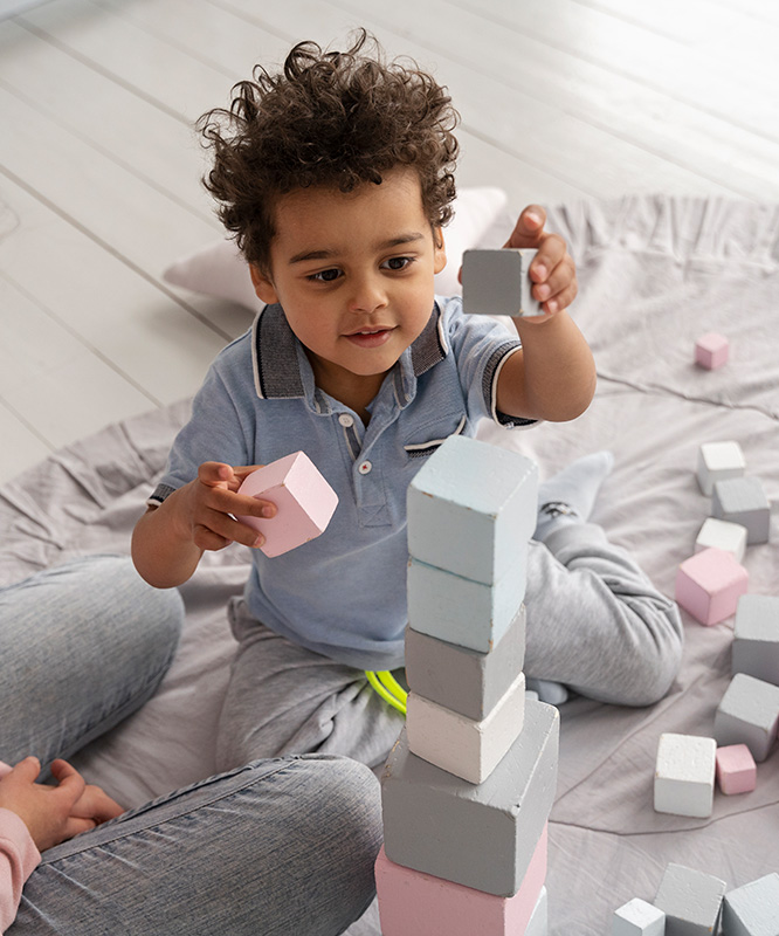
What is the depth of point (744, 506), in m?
1.468
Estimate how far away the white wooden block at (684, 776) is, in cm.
118.5
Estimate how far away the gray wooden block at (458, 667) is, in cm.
81.4
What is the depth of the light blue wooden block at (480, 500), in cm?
73.9
